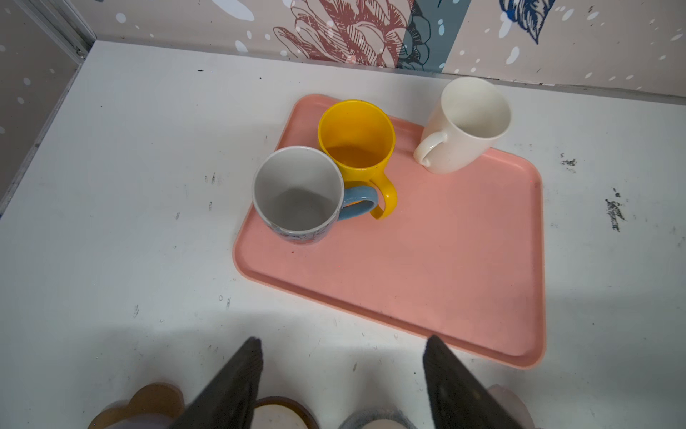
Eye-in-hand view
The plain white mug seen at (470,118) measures 7.3 cm across.
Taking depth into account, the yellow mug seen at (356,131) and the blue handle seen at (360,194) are 9.4 cm apart.
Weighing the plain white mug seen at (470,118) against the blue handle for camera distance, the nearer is the blue handle.
